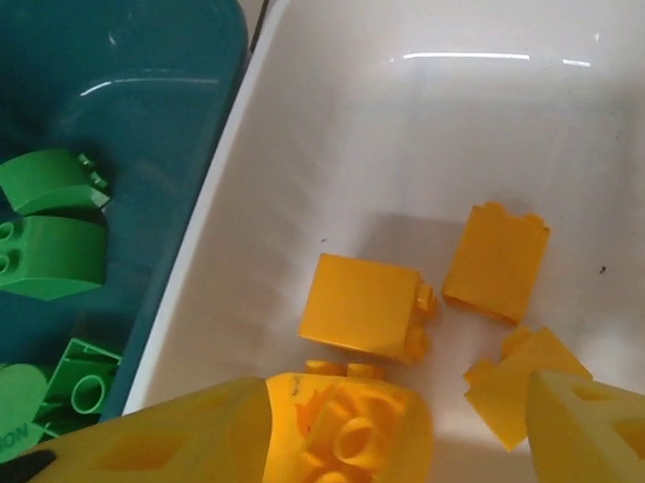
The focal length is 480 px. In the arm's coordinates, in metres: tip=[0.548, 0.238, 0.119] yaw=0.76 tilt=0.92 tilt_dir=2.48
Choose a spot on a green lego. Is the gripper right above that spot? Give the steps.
Green lego: pixel (52, 255)
Where the gripper would land: (444, 422)
Offset right in the image ≈ -0.172 m
Offset up in the image ≈ 0.073 m
Image right, in the arm's axes = (cos(yaw), sin(yaw)) = (cos(0.76), sin(0.76)) = (0.725, 0.689)
Image up, in the arm's axes = (-sin(yaw), cos(yaw)) = (-0.689, 0.725)
Move = offset right × image right + offset up × image up = -0.172 × (0.725, 0.689) + 0.073 × (-0.689, 0.725) = (-0.175, -0.066) m
New position = tip + move = (0.548, 0.238) + (-0.175, -0.066) = (0.373, 0.172) m
Distance to move = √((-0.175)² + (-0.066)²) = 0.187 m
Lined up (within 0.02 m)? 0.187 ≥ 0.02, so no
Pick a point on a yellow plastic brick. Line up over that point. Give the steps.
Yellow plastic brick: pixel (497, 393)
Where the gripper would land: (444, 422)
Offset right in the image ≈ 0.020 m
Offset up in the image ≈ 0.007 m
Image right, in the arm's axes = (cos(yaw), sin(yaw)) = (cos(0.76), sin(0.76)) = (0.725, 0.689)
Image up, in the arm's axes = (-sin(yaw), cos(yaw)) = (-0.689, 0.725)
Move = offset right × image right + offset up × image up = 0.020 × (0.725, 0.689) + 0.007 × (-0.689, 0.725) = (0.010, 0.019) m
New position = tip + move = (0.548, 0.238) + (0.010, 0.019) = (0.558, 0.257) m
Distance to move = √(0.010² + 0.019²) = 0.021 m
Already lined up (within 0.02 m)? 0.021 ≥ 0.02, so no
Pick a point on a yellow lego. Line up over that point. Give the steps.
Yellow lego: pixel (494, 270)
Where the gripper would land: (444, 422)
Offset right in the image ≈ 0.023 m
Offset up in the image ≈ 0.052 m
Image right, in the arm's axes = (cos(yaw), sin(yaw)) = (cos(0.76), sin(0.76)) = (0.725, 0.689)
Image up, in the arm's axes = (-sin(yaw), cos(yaw)) = (-0.689, 0.725)
Move = offset right × image right + offset up × image up = 0.023 × (0.725, 0.689) + 0.052 × (-0.689, 0.725) = (-0.019, 0.054) m
New position = tip + move = (0.548, 0.238) + (-0.019, 0.054) = (0.529, 0.292) m
Distance to move = √((-0.019)² + 0.054²) = 0.057 m
Already lined up (within 0.02 m)? 0.057 ≥ 0.02, so no
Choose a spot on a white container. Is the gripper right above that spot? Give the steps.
White container: pixel (552, 75)
Where the gripper would land: (444, 422)
Offset right in the image ≈ 0.061 m
Offset up in the image ≈ 0.148 m
Image right, in the arm's axes = (cos(yaw), sin(yaw)) = (cos(0.76), sin(0.76)) = (0.725, 0.689)
Image up, in the arm's axes = (-sin(yaw), cos(yaw)) = (-0.689, 0.725)
Move = offset right × image right + offset up × image up = 0.061 × (0.725, 0.689) + 0.148 × (-0.689, 0.725) = (-0.058, 0.149) m
New position = tip + move = (0.548, 0.238) + (-0.058, 0.149) = (0.490, 0.387) m
Distance to move = √((-0.058)² + 0.149²) = 0.160 m
Lined up (within 0.02 m)? 0.160 ≥ 0.02, so no
